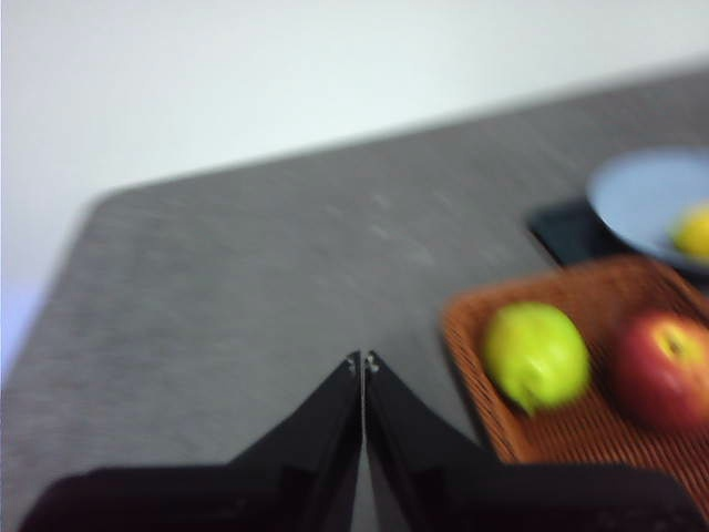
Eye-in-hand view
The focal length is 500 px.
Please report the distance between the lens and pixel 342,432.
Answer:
roughly 3.8 in
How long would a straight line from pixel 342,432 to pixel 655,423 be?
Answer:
roughly 12.5 in
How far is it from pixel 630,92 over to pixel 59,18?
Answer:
roughly 33.4 in
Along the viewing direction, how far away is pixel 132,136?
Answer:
roughly 29.9 in
